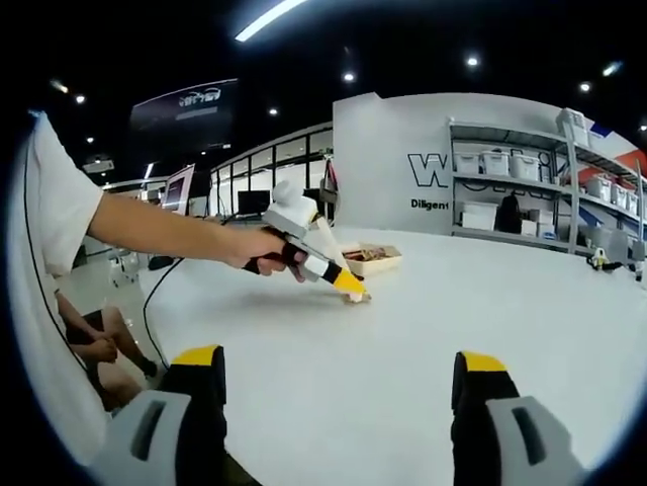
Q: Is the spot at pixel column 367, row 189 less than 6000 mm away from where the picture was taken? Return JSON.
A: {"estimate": true}
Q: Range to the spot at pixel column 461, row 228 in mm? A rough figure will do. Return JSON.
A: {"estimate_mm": 1848}
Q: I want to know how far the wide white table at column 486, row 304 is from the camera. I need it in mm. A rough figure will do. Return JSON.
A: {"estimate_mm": 289}
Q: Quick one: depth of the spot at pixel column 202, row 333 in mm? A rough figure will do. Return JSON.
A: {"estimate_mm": 229}
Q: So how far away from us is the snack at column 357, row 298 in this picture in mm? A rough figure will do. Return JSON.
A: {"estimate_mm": 308}
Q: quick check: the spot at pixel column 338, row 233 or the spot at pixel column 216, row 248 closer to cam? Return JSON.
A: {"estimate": "spot at pixel column 216, row 248"}
